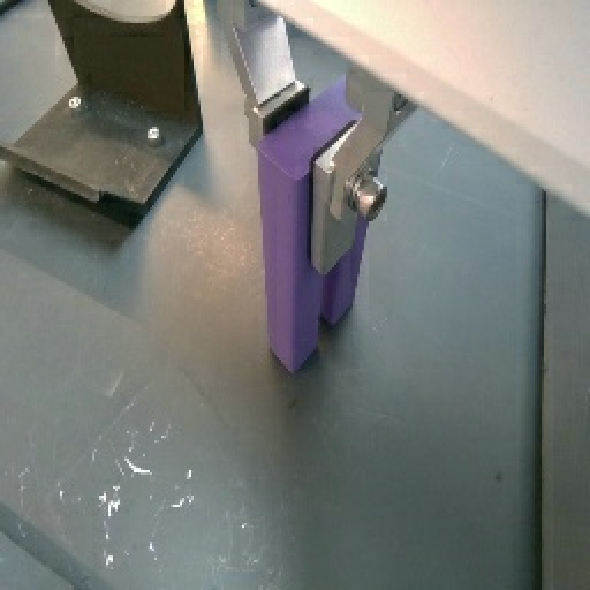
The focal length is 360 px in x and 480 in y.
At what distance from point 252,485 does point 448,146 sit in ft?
0.78

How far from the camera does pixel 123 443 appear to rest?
0.18 metres

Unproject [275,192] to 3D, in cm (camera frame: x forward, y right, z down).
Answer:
(13.6, -0.5, -2.9)

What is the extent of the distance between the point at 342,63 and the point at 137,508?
31.3cm

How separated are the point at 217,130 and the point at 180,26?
65mm

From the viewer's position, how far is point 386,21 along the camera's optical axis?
72 millimetres

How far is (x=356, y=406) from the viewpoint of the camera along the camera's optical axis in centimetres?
18.6

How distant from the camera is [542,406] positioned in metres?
0.18

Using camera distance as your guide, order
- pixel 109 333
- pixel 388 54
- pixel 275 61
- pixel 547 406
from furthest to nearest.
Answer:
1. pixel 109 333
2. pixel 547 406
3. pixel 275 61
4. pixel 388 54

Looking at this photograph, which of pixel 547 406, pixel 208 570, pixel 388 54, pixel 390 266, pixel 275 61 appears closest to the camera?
pixel 388 54

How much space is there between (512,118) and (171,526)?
6.60 inches

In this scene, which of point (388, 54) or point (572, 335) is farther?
point (572, 335)

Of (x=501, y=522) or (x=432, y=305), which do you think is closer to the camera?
(x=501, y=522)

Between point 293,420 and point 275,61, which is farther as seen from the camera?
point 293,420

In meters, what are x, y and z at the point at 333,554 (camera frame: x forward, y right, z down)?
(0.156, 0.020, 0.085)

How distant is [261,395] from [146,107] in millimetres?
206

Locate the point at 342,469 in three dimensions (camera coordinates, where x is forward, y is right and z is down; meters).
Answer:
(0.172, 0.026, 0.063)

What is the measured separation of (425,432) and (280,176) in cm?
12.1

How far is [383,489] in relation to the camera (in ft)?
0.55

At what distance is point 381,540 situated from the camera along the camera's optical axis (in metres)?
0.16

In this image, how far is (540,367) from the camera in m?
0.19

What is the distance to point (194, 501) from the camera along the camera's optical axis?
16.5cm

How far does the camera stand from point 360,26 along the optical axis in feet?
0.25
